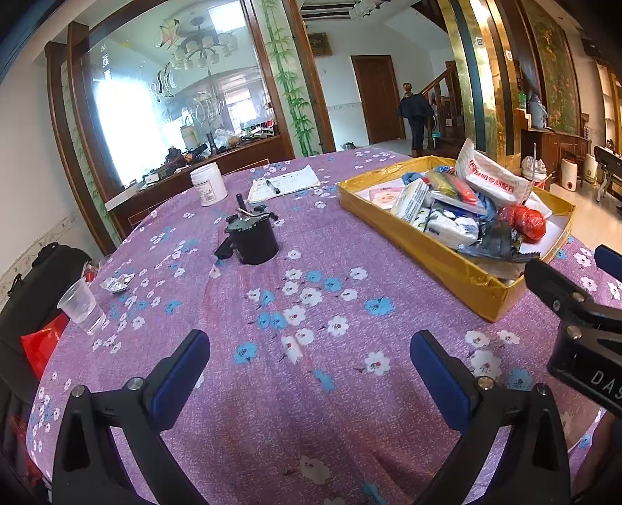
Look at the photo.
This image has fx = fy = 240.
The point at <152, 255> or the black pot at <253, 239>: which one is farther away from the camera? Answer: the point at <152, 255>
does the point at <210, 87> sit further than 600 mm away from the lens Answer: yes
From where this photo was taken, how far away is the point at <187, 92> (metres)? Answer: 1.037 m
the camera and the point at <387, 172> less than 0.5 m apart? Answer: yes
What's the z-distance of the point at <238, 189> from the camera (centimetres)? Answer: 65.8 cm
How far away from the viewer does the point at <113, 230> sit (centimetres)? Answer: 132.5 cm
